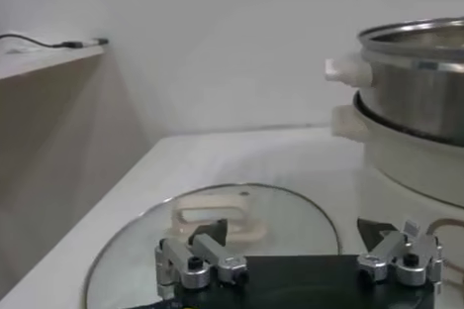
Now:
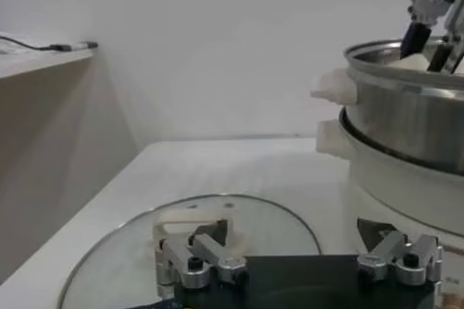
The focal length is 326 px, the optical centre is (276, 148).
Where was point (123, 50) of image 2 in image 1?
[132, 45]
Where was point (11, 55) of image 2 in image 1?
[24, 54]
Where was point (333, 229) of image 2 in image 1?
[349, 213]
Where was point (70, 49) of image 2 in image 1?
[82, 45]
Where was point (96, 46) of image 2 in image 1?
[106, 42]
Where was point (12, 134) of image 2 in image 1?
[28, 132]
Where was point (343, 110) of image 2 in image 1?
[357, 94]
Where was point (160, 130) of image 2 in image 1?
[172, 123]
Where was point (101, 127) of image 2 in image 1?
[114, 122]
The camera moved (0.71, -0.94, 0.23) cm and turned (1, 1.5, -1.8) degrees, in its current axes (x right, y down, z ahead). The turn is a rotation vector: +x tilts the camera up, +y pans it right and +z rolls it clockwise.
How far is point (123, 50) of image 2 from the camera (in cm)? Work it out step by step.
Match in image 1: (132, 45)
Lens distortion: small
Without the rotation = (132, 45) rotated by (-1, -1.5, 1.8) degrees = (126, 45)
Shift in y = 45 - 50 = -5 px, too small to triangulate
Depth by eye ≈ 66.3 cm
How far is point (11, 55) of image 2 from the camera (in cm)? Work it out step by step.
Match in image 1: (24, 54)
Lens distortion: small
Without the rotation = (24, 54) rotated by (-1, -1.5, 1.8) degrees = (15, 50)
Shift in y = 50 - 55 = -5 px, too small to triangulate
Depth by eye ≈ 57.5 cm
